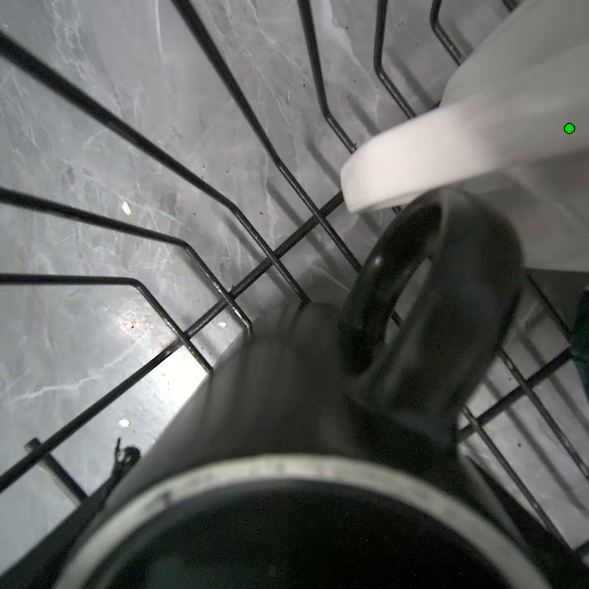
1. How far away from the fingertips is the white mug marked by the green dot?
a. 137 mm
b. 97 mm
b
